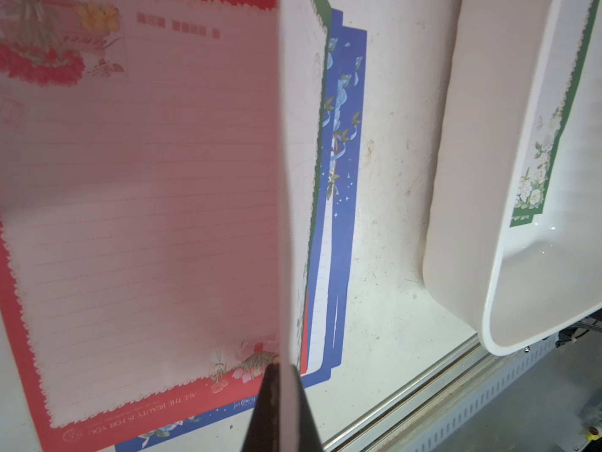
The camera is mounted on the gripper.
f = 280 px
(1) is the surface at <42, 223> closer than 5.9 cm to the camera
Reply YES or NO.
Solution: NO
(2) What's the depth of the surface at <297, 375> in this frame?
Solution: 8.8 cm
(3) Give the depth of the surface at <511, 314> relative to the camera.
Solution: 28.0 cm
